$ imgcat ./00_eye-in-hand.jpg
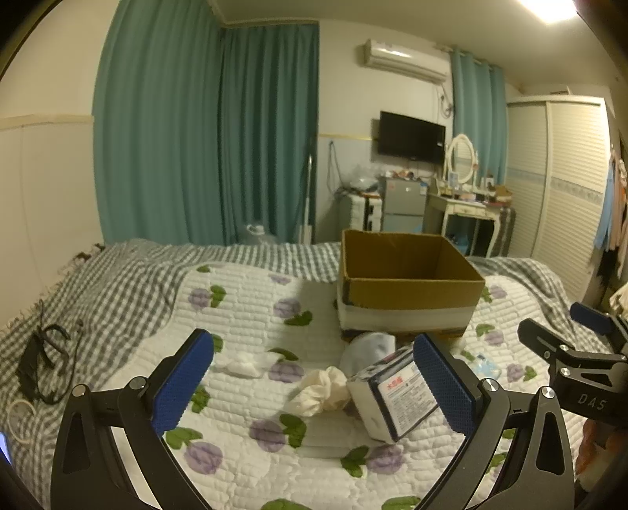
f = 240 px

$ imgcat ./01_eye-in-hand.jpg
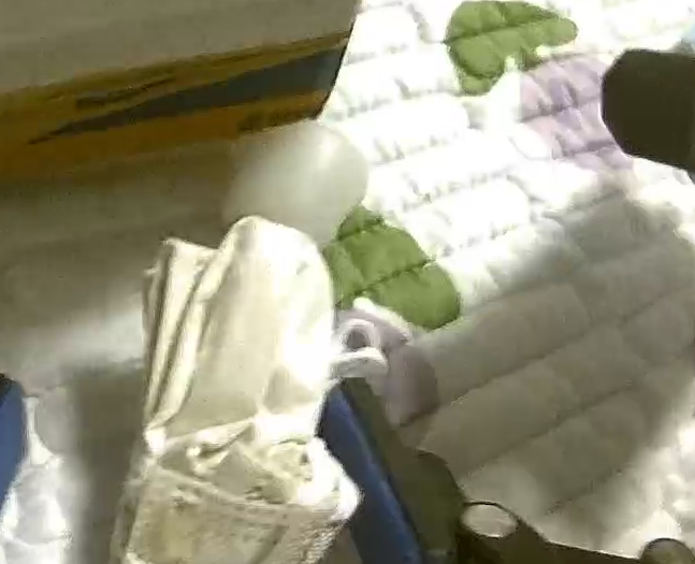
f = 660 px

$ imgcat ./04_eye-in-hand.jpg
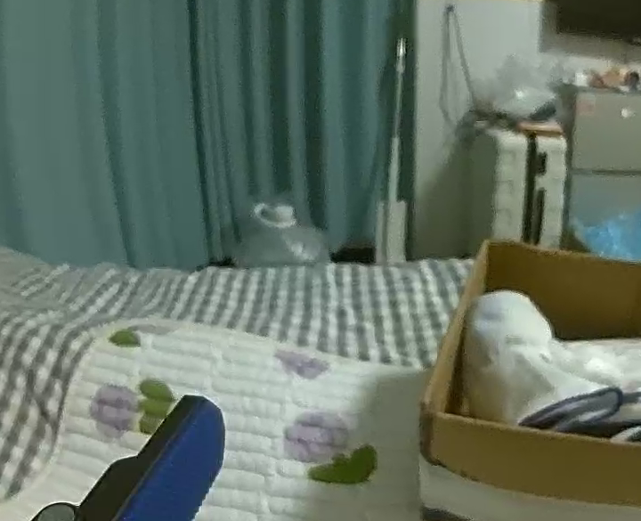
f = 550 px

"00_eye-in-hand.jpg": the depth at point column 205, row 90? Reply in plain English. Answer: The depth is 138.2 cm.
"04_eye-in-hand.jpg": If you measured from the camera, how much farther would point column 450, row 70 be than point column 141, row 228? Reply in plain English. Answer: Something like 30.2 cm.
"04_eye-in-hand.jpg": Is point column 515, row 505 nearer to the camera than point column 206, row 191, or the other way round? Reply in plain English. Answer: Point column 515, row 505, by the look of it.
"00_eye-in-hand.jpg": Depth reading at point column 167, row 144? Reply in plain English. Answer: Point column 167, row 144 sits about 106.5 cm away.
